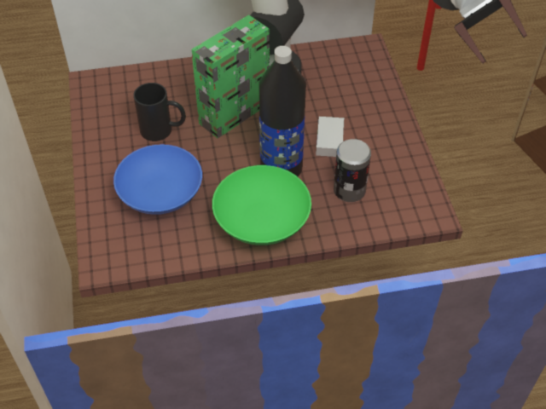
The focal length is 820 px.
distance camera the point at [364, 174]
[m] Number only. 1.59
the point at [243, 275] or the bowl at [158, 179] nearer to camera bowl at [158, 179]
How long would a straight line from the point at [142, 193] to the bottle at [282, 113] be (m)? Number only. 0.34
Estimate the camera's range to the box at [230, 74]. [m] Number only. 1.66
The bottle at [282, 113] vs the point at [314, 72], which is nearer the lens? bottle at [282, 113]
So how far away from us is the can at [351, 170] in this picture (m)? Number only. 1.57
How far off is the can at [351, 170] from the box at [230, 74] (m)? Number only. 0.32
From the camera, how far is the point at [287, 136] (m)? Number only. 1.58
